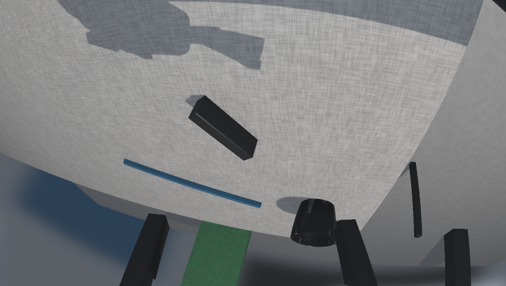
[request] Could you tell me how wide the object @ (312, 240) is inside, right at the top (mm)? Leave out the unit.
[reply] 73
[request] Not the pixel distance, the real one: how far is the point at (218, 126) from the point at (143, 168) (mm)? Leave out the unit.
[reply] 268
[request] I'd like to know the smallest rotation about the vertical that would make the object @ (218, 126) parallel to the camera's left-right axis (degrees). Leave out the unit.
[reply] 46
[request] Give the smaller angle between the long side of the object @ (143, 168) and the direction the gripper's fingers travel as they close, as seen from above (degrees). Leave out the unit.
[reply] 9
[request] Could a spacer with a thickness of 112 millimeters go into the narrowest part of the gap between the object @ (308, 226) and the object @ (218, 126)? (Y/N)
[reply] Y
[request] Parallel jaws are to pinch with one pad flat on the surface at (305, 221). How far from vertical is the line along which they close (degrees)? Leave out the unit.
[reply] 86
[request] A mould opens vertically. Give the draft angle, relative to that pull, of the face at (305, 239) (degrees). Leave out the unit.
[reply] 3
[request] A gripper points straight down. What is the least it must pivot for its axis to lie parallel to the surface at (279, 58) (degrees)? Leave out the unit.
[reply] 90
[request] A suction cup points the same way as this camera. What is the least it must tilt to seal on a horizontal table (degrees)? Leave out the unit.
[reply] 55
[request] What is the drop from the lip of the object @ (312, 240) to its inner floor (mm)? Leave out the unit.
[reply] 59
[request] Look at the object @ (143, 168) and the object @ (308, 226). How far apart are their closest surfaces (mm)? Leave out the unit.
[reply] 71
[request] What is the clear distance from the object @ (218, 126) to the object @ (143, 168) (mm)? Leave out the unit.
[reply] 175
